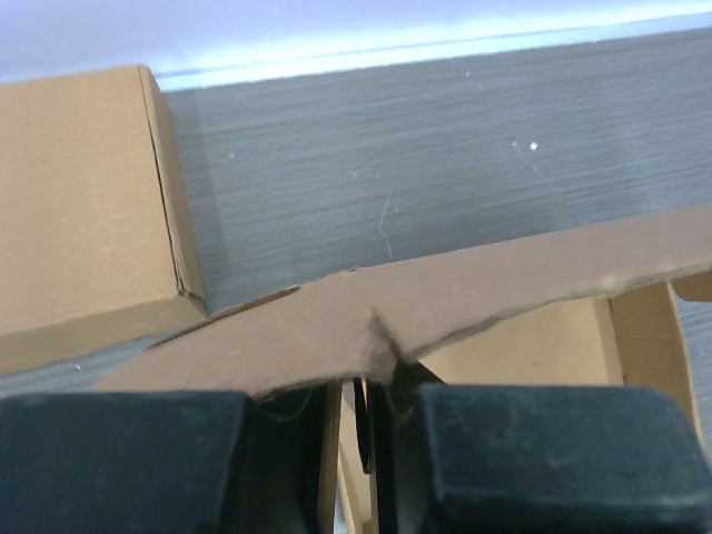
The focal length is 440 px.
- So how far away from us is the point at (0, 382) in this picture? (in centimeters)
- 32.5 cm.
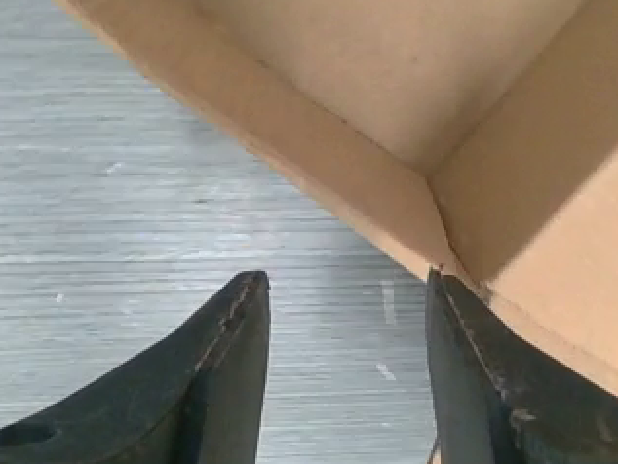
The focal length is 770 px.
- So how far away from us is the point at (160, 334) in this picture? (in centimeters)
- 25.8 cm.
